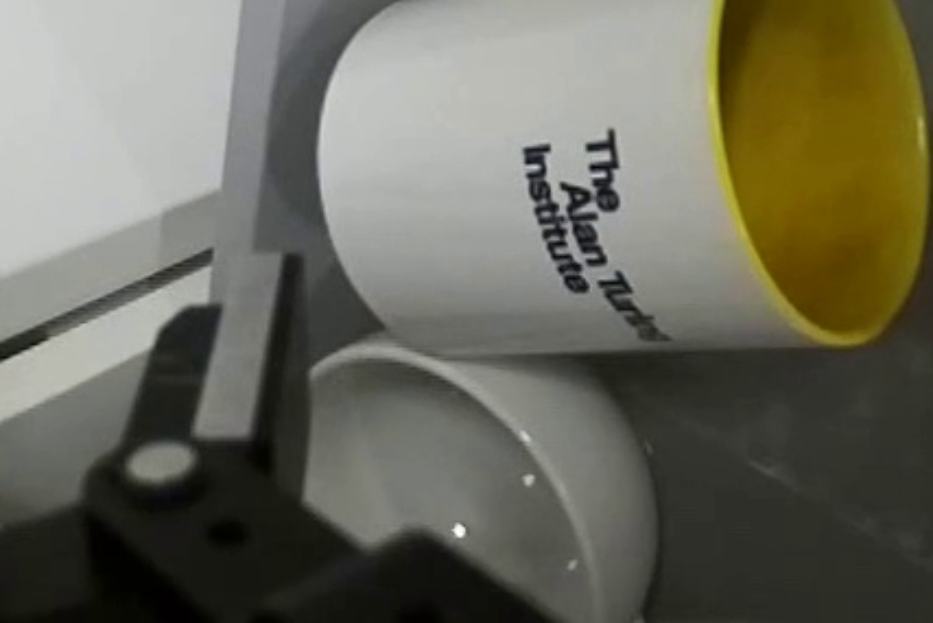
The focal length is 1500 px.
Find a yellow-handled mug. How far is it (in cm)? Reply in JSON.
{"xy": [623, 127], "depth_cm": 25.7}
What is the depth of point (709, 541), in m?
0.368
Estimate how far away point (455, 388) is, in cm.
35.9
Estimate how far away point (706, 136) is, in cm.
24.5
